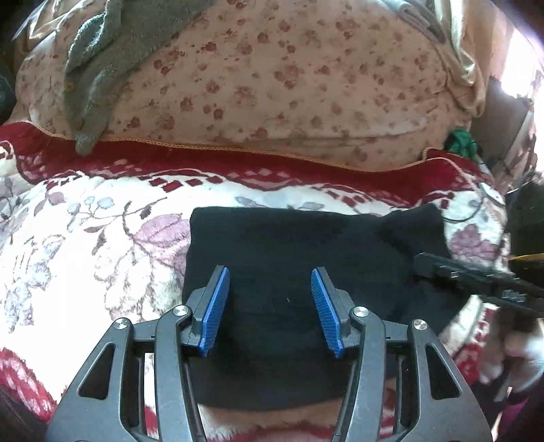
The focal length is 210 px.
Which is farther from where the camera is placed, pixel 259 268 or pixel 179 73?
pixel 179 73

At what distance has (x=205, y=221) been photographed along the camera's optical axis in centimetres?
17.6

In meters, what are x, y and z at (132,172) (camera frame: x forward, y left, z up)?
(0.280, 0.222, 0.082)

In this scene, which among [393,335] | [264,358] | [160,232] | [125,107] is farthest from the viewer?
[125,107]

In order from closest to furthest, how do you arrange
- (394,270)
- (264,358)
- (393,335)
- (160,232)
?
(393,335), (264,358), (394,270), (160,232)

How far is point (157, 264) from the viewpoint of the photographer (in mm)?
176

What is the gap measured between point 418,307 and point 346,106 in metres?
0.43

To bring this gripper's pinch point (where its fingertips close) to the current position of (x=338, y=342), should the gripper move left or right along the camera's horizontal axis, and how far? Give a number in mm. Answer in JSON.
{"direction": "right", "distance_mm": 27}

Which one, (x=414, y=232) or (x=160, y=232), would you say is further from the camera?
(x=160, y=232)

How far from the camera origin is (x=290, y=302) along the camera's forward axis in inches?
5.24

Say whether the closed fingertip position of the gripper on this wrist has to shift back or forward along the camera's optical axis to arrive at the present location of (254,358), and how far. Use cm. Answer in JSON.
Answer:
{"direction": "back", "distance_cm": 2.3}

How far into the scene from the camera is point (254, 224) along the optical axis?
0.17 m

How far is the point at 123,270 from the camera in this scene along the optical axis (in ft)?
0.53

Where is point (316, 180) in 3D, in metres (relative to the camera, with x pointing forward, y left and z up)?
(0.365, -0.084, 0.077)

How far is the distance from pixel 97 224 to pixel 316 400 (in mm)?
272

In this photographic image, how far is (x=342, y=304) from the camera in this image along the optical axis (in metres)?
0.08

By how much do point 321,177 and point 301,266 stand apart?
0.871 ft

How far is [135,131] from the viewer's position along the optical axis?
1.080ft

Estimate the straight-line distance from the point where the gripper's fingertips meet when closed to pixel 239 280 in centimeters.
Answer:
2.5

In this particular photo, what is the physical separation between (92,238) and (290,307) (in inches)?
8.61

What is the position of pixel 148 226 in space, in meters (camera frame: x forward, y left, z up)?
(0.206, 0.134, -0.004)

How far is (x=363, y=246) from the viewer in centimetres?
16.4

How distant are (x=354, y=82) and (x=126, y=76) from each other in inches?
20.18

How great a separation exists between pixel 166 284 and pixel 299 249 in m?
0.12

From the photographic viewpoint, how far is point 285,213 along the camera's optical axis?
0.18 meters

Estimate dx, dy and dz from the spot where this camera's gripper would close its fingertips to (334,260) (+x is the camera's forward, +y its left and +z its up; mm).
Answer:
(27, -51, 5)

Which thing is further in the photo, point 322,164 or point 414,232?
point 322,164
